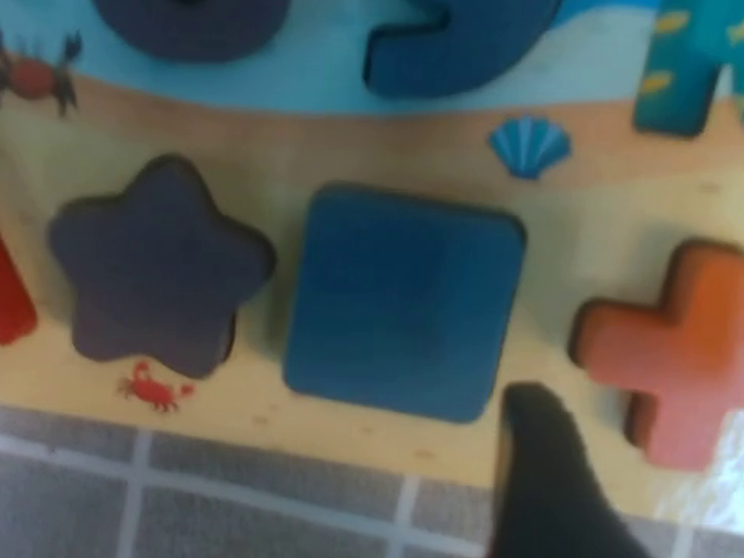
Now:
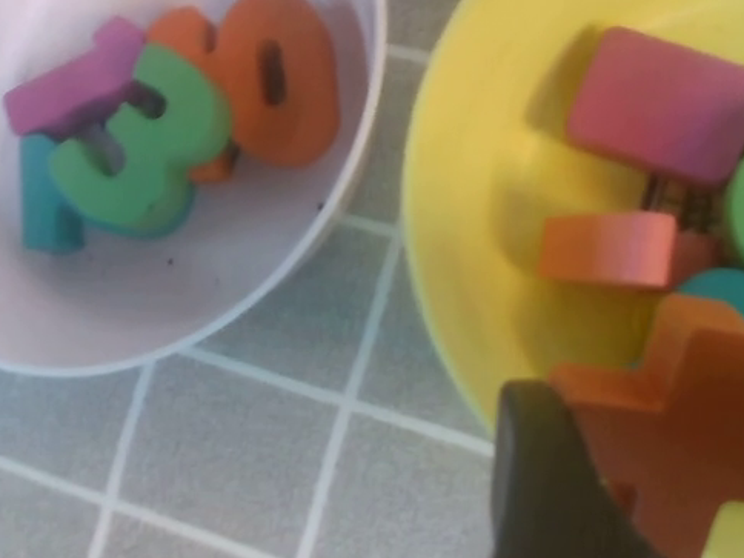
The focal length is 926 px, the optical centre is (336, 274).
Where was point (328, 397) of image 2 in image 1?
out of view
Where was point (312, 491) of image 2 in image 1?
out of view
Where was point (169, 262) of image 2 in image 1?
out of view
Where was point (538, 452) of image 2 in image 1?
on the gripper
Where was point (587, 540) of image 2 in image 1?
on the gripper
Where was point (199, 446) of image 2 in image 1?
out of view
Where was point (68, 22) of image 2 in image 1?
out of view
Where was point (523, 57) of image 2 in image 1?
out of view
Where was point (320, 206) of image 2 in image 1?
out of view
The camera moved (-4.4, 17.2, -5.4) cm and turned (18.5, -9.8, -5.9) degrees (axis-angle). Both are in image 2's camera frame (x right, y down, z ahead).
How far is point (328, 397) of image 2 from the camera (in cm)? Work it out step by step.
Same point in image 1: out of view, so can't triangulate
Depth by eye ≈ 20.6 cm
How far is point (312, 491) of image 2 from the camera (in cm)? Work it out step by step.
Same point in image 1: out of view, so can't triangulate
Depth by eye ≈ 20.6 cm
